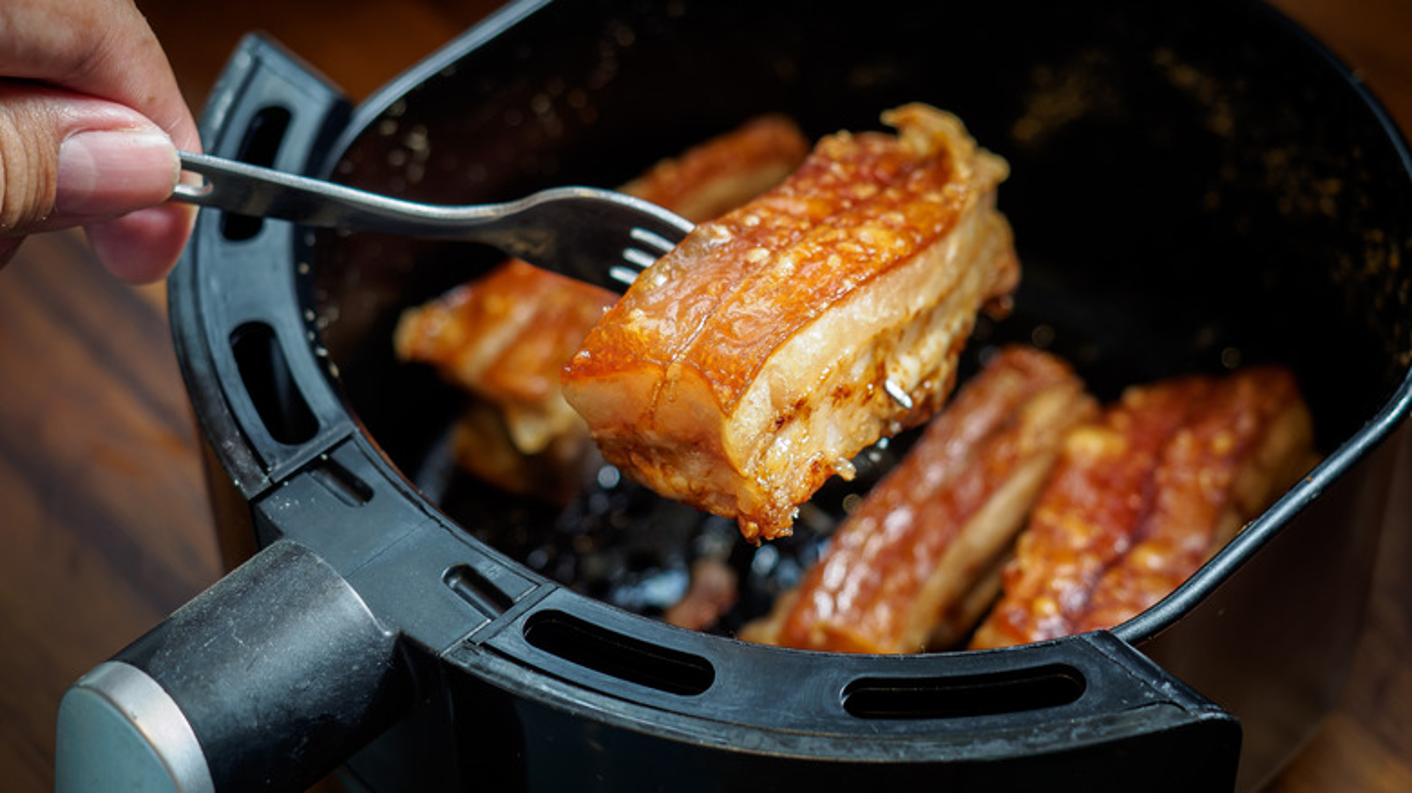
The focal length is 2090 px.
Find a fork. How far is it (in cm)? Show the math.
Location: (511, 225)
Endpoints: (178, 185), (674, 247)
Span in the image = sqrt((674 - 178)^2 + (247 - 185)^2) = 500 px
True span: about 6.9 cm
Depth = focal length * true span / span in the image = 2090 * 6.9 / 500 = 28.8 cm
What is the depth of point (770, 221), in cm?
28.8
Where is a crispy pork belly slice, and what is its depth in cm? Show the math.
Location: (802, 323)
Endpoints: (621, 468), (1001, 160)
Span in the image = sqrt((1001 - 621)^2 + (468 - 160)^2) = 489 px
True span: about 6.5 cm
Depth = focal length * true span / span in the image = 2090 * 6.5 / 489 = 27.8 cm
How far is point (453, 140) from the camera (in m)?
0.35
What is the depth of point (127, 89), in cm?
26.9
